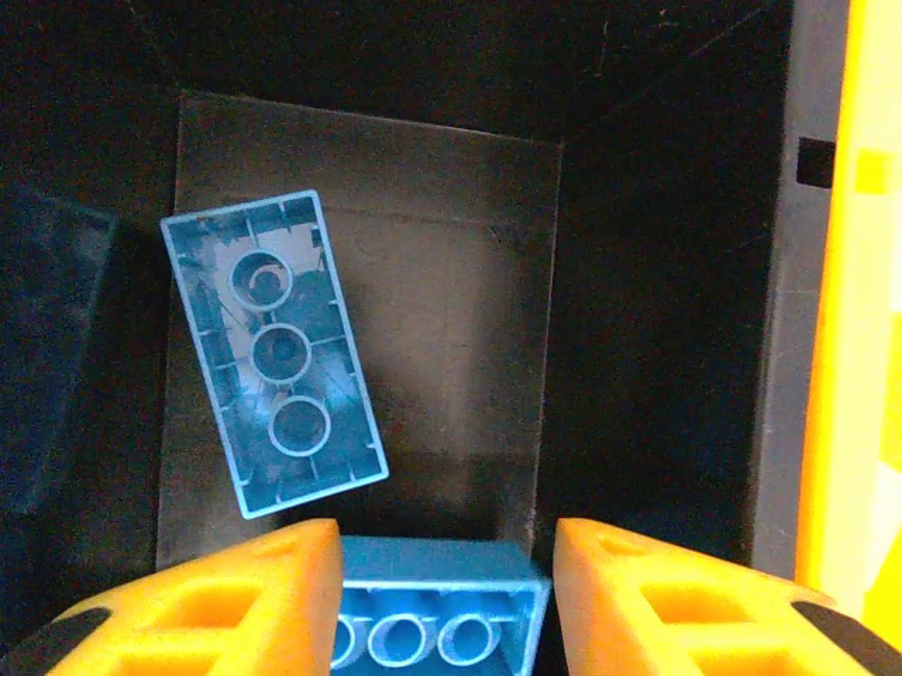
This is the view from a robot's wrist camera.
(1) how far left or right do the fingers have to go to be in line with the black bin near x=620, y=282
Measure in centimeters.
Solution: Estimate: 3.8 centimetres right.
(2) on the wrist cam picture how far up or down is the black bin near x=620, y=282 from where the fingers aim
Measure in centimeters.
Solution: Approximately 3.0 centimetres up.
(3) how far till the fingertips are even with the black bin near x=620, y=282
Measure in centimeters.
Solution: 4.7 centimetres from the fingertips.
